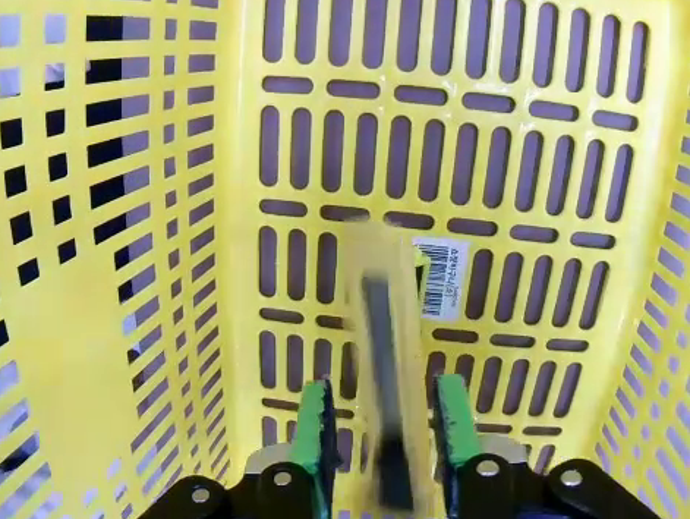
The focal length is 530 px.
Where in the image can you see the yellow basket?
[119, 332]

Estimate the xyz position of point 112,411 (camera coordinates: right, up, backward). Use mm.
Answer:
(-79, -52, -164)

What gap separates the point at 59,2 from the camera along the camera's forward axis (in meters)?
0.109

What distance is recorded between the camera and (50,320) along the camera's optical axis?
0.131 metres

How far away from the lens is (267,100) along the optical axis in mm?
214

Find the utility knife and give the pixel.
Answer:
(391, 376)

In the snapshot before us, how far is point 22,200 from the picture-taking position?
115mm

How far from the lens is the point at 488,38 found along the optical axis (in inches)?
7.59

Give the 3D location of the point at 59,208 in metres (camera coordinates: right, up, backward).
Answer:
(-0.077, 0.013, -0.129)

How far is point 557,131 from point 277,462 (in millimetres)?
168

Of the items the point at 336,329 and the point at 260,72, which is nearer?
the point at 260,72

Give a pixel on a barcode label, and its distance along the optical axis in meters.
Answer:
(444,279), 0.231 meters

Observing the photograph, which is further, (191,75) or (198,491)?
(191,75)

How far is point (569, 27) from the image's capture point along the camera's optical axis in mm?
185

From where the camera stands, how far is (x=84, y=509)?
0.490ft

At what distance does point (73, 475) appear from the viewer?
14.5 centimetres

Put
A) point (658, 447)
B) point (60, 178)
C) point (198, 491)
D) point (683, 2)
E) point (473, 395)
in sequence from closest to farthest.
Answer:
point (198, 491) → point (60, 178) → point (683, 2) → point (658, 447) → point (473, 395)

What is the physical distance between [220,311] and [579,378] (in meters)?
0.178

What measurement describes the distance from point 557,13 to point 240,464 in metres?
0.280

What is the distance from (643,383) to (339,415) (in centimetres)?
15.2
